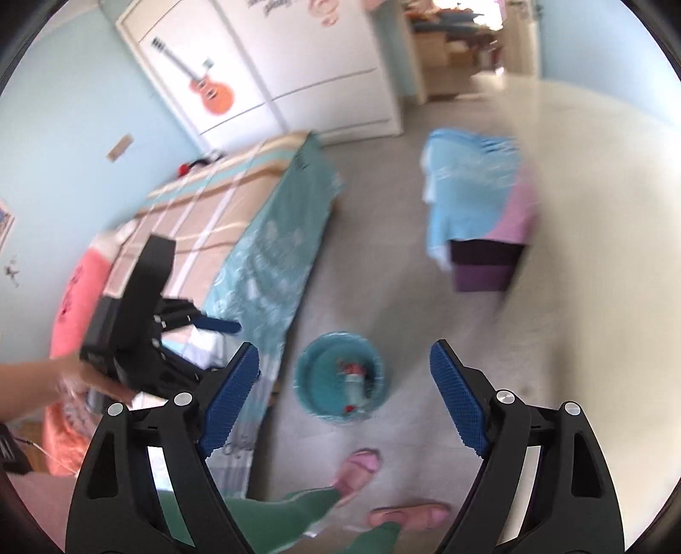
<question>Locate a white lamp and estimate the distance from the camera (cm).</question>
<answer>white lamp not found</answer>
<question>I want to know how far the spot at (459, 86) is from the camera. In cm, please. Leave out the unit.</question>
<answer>186.8</answer>
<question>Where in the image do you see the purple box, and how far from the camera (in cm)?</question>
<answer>(485, 266), 72.6 cm</answer>
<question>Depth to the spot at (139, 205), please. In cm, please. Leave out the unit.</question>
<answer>149.5</answer>
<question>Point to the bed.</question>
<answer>(238, 238)</answer>
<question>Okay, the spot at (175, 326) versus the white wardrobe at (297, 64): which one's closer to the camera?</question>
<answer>spot at (175, 326)</answer>
